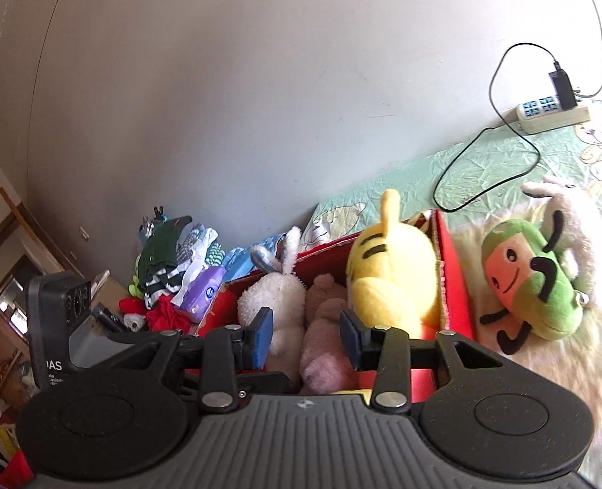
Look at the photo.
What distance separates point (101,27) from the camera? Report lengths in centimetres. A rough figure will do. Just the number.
57
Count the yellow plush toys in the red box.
There is one yellow plush toy in the red box.
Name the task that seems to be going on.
Sorting plush toys with a box
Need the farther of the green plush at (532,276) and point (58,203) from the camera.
point (58,203)
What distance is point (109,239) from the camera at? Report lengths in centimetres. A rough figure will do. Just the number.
137
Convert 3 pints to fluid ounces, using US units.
48 US fluid ounces
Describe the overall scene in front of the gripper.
A black two-jaw gripper faces a red box holding several soft toys, including a white one with long ears, a pink one and a yellow one. More plush toys lie on a fluffy surface to the right, and a pile of clothes or fabric sits to the left. Behind them are a plain wall and a power strip with a black cable plugged in.
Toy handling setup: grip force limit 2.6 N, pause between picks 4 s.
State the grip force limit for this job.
The grip force limit is 2.6 N.
